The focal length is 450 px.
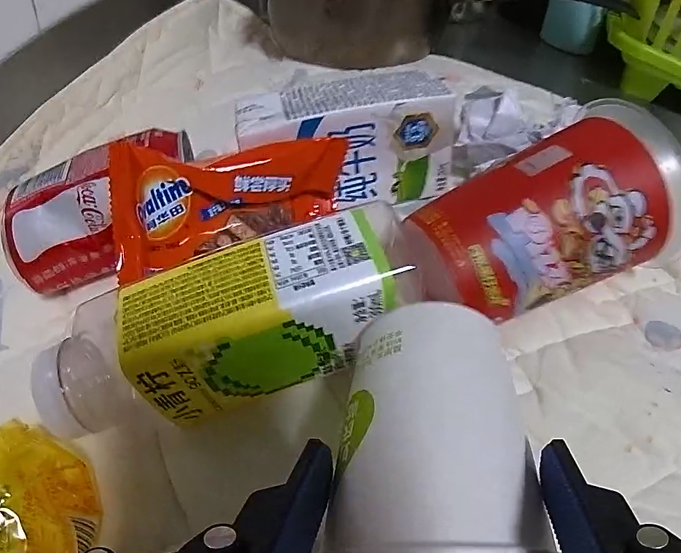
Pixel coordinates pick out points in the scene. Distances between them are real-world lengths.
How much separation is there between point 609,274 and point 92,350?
0.227 m

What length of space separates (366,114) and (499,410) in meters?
0.148

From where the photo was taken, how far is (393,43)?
1.156 ft

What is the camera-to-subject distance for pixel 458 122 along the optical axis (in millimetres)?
218

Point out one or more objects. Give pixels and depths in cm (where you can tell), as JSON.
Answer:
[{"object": "milk carton", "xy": [353, 127], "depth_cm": 20.5}, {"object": "yellow-green label", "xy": [243, 331], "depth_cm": 14.4}, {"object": "red cola can", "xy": [54, 229]}, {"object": "quilted cloth", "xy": [615, 389], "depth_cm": 16.6}, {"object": "white paper cup", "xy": [433, 447], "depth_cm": 9.8}, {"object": "yellow wrapper", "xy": [25, 506]}]

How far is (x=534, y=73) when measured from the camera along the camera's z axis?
1.265 feet

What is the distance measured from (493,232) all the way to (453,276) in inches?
0.87

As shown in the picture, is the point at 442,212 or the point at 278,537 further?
the point at 442,212

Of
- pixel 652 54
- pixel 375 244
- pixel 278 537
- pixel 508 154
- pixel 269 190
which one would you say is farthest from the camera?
pixel 652 54

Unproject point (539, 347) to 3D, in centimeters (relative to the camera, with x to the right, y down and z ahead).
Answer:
(8.8, 3.1, 18.5)

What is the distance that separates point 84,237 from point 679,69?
1.603ft

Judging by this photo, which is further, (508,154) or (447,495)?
(508,154)

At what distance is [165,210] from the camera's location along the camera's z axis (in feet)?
0.580

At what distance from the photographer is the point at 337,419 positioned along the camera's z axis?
17.4cm

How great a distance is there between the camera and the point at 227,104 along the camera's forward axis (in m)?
0.346

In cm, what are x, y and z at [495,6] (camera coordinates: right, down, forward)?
(18.9, -38.5, 51.8)

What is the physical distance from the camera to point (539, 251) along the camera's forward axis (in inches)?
6.02

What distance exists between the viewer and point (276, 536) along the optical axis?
75 millimetres
